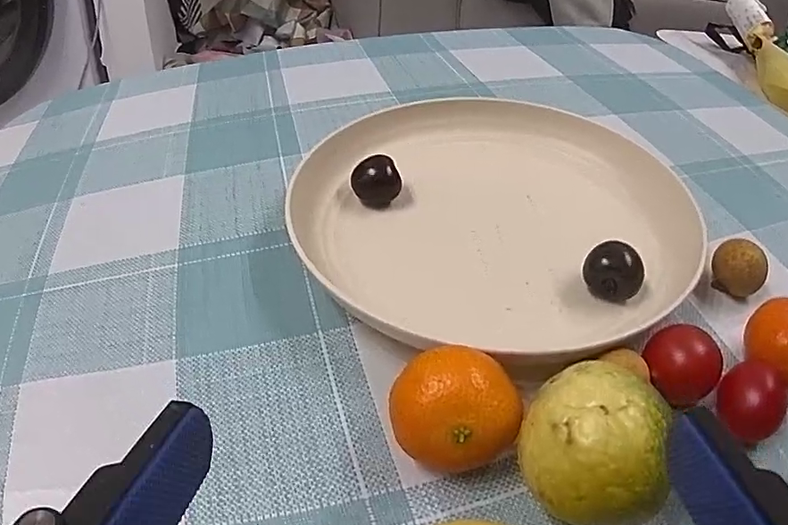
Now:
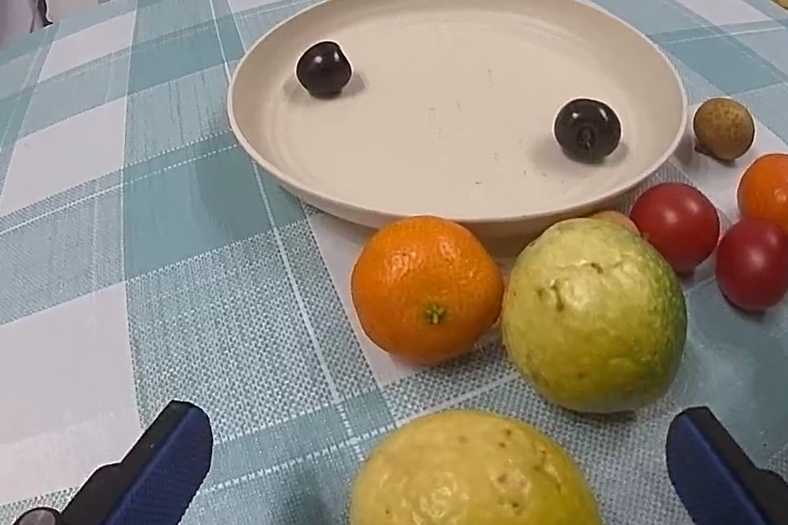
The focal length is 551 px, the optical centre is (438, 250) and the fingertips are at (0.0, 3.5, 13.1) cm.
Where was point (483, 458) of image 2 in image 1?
out of view
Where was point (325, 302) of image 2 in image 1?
[361, 406]
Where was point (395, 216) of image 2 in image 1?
[434, 342]
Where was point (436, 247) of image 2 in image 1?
[468, 377]
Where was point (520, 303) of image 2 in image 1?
[536, 432]
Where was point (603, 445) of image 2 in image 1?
out of view
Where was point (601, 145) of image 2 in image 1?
[623, 290]
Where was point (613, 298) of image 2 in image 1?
[616, 437]
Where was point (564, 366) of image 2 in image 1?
[567, 489]
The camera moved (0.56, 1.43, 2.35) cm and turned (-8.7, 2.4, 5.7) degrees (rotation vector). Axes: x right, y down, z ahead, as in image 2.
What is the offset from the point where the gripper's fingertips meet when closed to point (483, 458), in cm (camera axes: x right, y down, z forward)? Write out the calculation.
Same point in image 1: out of view, so can't triangulate
Depth ≈ 10.5 cm
Right of the camera ≈ 0.9 cm
Down from the camera ≈ 4.2 cm
Offset = (right, down, depth) - fingertips = (0.9, 4.2, 10.5) - (0.0, 3.5, 13.1) = (0.9, 0.7, -2.6) cm
Between the fingers? maybe
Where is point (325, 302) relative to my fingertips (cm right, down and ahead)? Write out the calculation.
Same point in image 1: (361, 406)
Lens distortion: small
With the camera's turn undone = (361, 406) rotated by (8.7, -2.4, -5.7) degrees = (352, 327)
Shift in x = 352 - 325 = 27 px
Pixels from centre = 352 - 438 = -86 px
Depth = (focal length × move right - pixels from centre × move ahead) / shift = (551 × 0.56 - (-86) × 2.35) / 27 = (308.56 - (-202.1)) / 27 = 510.66 / 27 = 18.9 cm
Right of the camera = (x - centre x) × depth / focal length = (325 - 438) × 18.9 / 551 = -3.9 cm
Down from the camera = (y - centre y) × depth / focal length = (302 - 250) × 18.9 / 551 = 1.8 cm
Offset = (right, down, depth) - fingertips = (-3.9, 1.8, 18.9) - (0.0, 3.5, 13.1) = (-3.9, -1.7, 5.8) cm
Between the fingers? no
